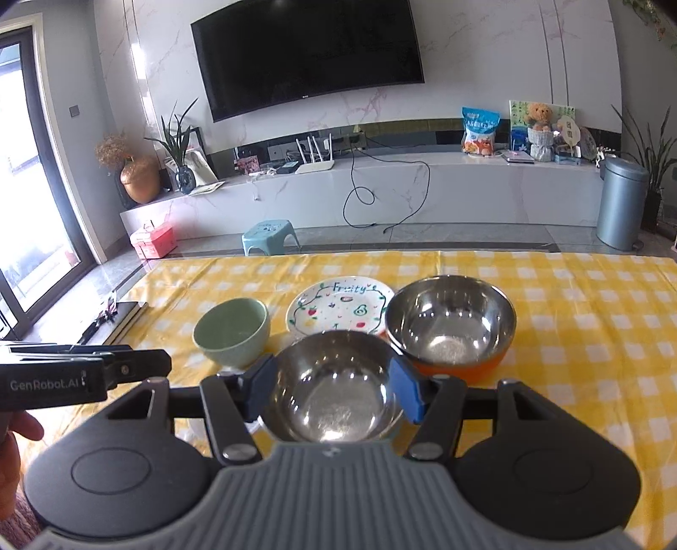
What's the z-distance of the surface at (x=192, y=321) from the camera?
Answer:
48.1 cm
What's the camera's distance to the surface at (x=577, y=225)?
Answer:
123.7 cm
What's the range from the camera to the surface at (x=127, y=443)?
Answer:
5.0 cm
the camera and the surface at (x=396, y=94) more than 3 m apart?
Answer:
no
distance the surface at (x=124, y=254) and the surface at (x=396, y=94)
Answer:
217.5 cm
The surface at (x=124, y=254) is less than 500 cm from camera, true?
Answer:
yes
